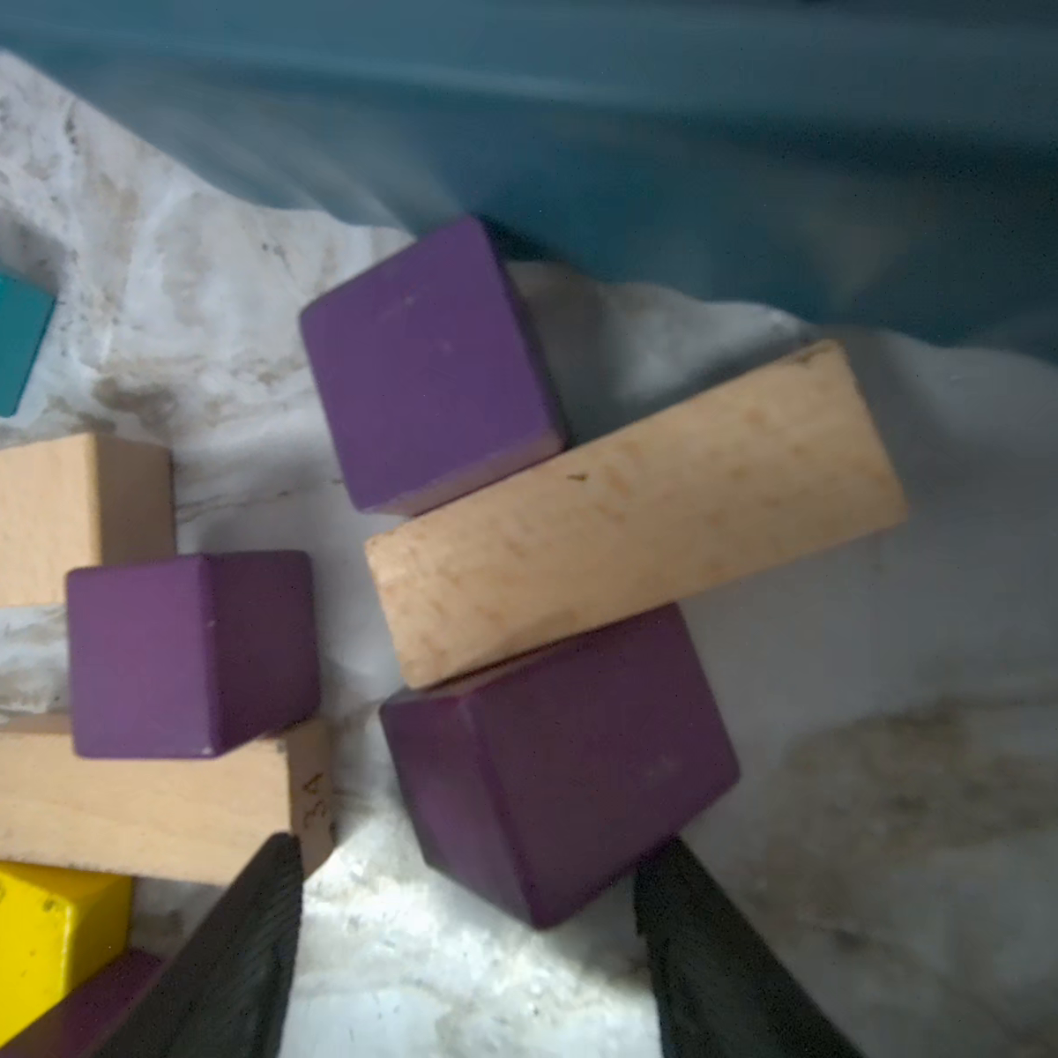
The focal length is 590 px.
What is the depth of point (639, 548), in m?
0.08
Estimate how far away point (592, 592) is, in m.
0.08
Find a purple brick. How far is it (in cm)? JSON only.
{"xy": [194, 655], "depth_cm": 8.9}
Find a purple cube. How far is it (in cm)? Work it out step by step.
Location: (423, 354)
Endpoints: (325, 412), (529, 330)
Size in pixels = √((529 − 325)² + (412 − 330)²) = 220 px
Real size ≈ 3.2 cm
Depth = focal length × real size / size in pixels = 590 × 3.2 / 220 = 8.6 cm
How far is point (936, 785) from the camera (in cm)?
8.6
